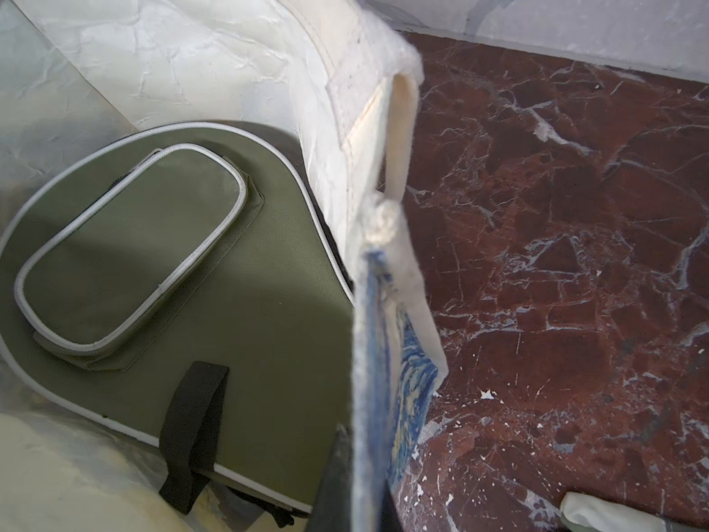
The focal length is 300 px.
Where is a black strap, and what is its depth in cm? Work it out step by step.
Position in the image: (191, 424)
Edges: (160, 433), (217, 441)
Size in the image = sqrt((217 - 160)**2 + (441 - 433)**2) = 58 px
Physical size ~ 2.8 cm
Distance = focal length * physical size / size in the image = 300 * 2.8 / 58 = 14.5 cm
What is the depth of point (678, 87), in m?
0.344
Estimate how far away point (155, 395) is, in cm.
16.6
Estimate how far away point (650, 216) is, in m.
0.319
